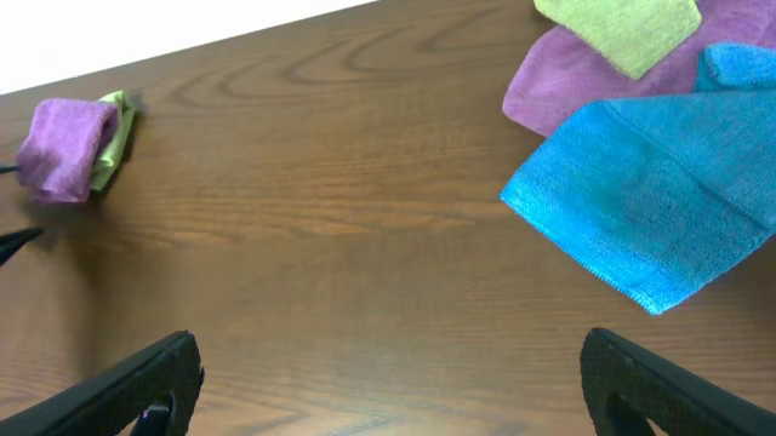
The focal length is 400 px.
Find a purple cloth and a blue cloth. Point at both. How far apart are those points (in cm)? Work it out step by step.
Purple cloth: pixel (74, 122), depth ≈ 54.9 cm
Blue cloth: pixel (643, 188), depth ≈ 33.9 cm
Offset across the image ≈ 67.0 cm
Depth offset = 54.9 − 33.9 = 21.0 cm
Total distance = √(offset across the image² + depth offset²) = √(67.0² + 21.0²) = 70.2 cm
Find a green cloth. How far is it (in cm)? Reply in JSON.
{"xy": [106, 164], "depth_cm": 55.3}
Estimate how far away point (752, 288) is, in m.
0.30
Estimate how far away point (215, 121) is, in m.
0.56
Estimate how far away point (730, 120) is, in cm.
32.1
